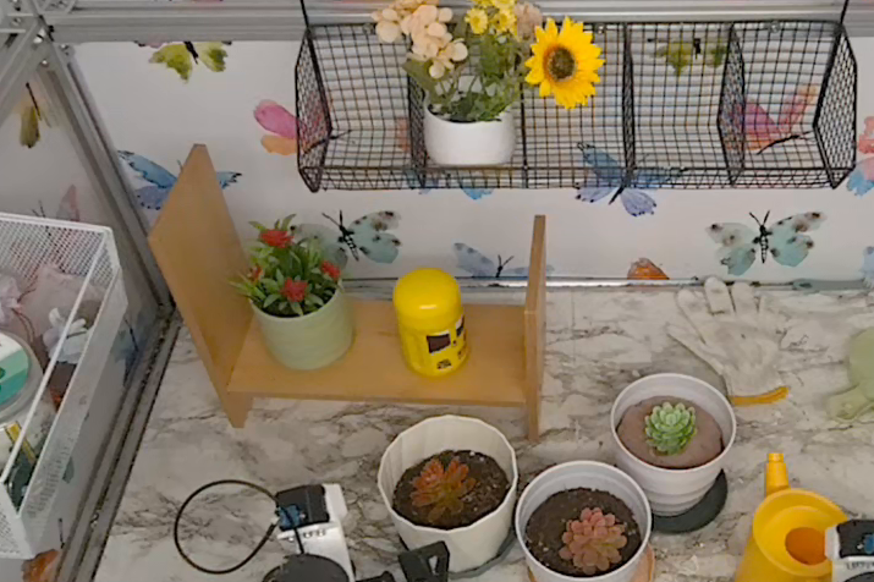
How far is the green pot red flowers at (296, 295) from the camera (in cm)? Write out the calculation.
Edge pixels: (250, 315), (341, 275)
True size ≈ 10.4 cm
Size in pixels = √((341 - 250)² + (315 - 275)²) = 99 px
Focal length ≈ 920 px
Depth = focal length · true size / size in pixels = 920 · 10.4 / 99 = 96.6 cm
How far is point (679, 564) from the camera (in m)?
0.978
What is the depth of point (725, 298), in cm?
122.7
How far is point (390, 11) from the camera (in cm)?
86.3
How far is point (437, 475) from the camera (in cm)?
92.4
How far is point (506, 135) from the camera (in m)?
0.930
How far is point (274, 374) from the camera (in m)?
1.044
